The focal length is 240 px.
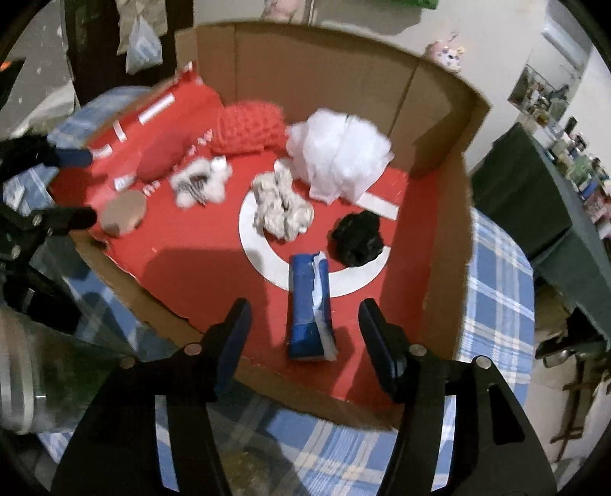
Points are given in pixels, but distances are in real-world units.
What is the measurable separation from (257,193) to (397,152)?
0.17m

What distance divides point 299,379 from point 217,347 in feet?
0.28

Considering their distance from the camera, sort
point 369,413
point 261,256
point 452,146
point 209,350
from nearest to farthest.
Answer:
point 209,350 < point 369,413 < point 261,256 < point 452,146

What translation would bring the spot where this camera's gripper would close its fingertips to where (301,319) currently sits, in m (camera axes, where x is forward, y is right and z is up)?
(0.016, -0.003, -0.012)

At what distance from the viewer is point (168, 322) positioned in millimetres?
121

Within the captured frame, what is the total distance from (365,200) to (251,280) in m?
0.13

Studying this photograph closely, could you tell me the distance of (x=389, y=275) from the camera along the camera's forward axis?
0.606 feet

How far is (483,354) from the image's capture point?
0.507 feet

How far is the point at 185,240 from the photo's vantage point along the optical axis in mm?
177

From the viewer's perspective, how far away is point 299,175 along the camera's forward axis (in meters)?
0.23

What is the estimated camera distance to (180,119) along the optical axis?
0.785ft

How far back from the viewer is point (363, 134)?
0.18 metres

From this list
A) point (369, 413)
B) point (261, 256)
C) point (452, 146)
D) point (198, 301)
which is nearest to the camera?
point (369, 413)

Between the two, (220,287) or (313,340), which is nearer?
(313,340)

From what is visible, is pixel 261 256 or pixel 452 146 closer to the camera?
pixel 261 256

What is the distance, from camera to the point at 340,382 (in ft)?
0.45

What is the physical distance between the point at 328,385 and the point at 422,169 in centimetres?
24.4

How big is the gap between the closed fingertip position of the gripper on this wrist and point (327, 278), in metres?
0.04

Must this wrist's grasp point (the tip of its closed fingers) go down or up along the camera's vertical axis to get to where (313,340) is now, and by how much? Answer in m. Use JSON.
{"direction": "down", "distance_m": 0.024}

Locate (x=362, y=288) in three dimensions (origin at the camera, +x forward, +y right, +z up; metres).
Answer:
(0.178, 0.046, -0.035)

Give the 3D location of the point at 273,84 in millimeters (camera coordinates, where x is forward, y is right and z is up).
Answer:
(236, -36, 192)

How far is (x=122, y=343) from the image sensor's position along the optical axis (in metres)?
0.13

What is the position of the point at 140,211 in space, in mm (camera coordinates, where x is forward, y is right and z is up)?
(178, -150, 30)

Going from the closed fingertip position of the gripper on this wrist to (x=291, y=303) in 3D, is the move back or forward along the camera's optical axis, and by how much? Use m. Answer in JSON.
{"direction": "forward", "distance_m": 0.036}

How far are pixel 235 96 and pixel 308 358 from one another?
1.048 feet

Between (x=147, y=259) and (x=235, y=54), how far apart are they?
0.26 m

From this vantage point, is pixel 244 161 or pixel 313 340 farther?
pixel 244 161
